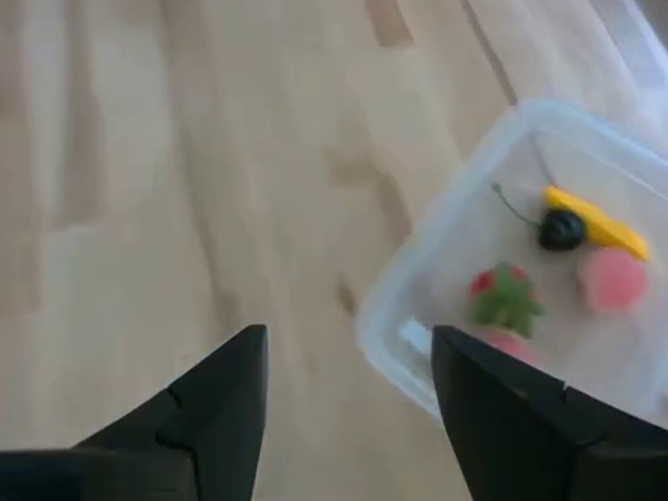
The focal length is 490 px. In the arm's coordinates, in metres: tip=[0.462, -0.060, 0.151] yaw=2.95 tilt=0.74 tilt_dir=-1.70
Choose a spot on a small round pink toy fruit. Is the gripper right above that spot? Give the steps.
Small round pink toy fruit: pixel (611, 272)
Spot straight below the gripper: (352, 405)
Offset right in the image ≈ 0.133 m
Offset up in the image ≈ 0.061 m
Image right, in the arm's axes = (cos(yaw), sin(yaw)) = (cos(2.95), sin(2.95)) = (-0.982, 0.190)
Image up, in the arm's axes = (-sin(yaw), cos(yaw)) = (-0.190, -0.982)
Move = offset right × image right + offset up × image up = 0.133 × (-0.982, 0.190) + 0.061 × (-0.190, -0.982) = (-0.142, -0.035) m
New position = tip + move = (0.462, -0.060) + (-0.142, -0.035) = (0.320, -0.095) m
Distance to move = √((-0.142)² + (-0.035)²) = 0.146 m
Lined up (within 0.02 m)? 0.146 ≥ 0.02, so no
